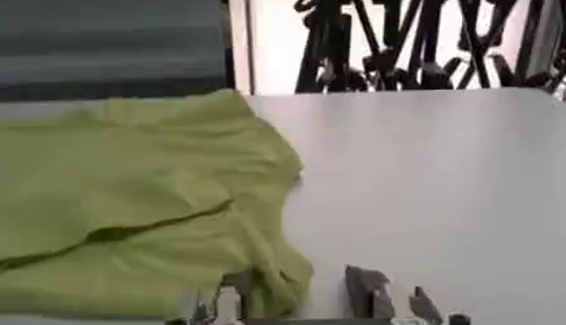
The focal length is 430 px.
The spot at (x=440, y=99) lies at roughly 500 millimeters from the camera.
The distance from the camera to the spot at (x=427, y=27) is 1106 millimeters.
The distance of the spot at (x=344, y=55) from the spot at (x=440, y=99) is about 529 millimeters.
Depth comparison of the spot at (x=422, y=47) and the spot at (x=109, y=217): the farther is the spot at (x=422, y=47).
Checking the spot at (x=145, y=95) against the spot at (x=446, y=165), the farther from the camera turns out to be the spot at (x=145, y=95).
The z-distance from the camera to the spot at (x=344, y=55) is 999 millimeters.
